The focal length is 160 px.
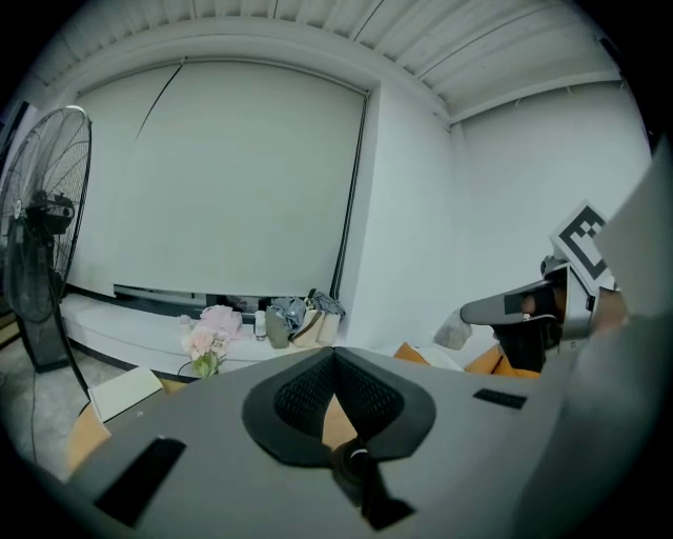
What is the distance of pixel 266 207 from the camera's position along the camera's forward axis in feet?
2.972

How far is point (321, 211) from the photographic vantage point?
3.467ft

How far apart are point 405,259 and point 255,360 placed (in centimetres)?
119.2

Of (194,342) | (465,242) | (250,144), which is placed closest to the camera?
(194,342)

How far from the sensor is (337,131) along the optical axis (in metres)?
0.973

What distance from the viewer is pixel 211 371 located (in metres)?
0.321

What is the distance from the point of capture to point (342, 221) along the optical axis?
1.140m

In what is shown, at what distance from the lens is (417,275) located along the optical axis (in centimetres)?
116.9

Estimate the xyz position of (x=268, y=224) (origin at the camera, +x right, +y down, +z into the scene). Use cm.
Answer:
(-41.6, -29.4, 93.2)

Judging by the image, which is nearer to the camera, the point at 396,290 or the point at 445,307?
the point at 396,290

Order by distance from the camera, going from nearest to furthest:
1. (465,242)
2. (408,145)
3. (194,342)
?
(194,342) → (408,145) → (465,242)

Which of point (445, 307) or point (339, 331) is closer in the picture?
point (339, 331)

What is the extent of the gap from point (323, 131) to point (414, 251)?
1125 millimetres

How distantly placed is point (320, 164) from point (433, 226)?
1.013 metres

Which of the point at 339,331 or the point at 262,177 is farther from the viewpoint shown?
the point at 339,331

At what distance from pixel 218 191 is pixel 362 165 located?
97.3 cm

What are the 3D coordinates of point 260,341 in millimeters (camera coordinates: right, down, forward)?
(-458, 430, 876)

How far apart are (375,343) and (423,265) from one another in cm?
71.5

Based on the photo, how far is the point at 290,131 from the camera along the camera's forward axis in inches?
33.52

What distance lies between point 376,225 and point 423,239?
46.0 cm

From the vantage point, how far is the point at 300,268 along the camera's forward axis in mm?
1074

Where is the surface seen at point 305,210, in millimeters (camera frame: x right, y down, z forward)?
(-197, -411, 1011)

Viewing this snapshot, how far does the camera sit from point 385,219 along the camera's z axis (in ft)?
3.221
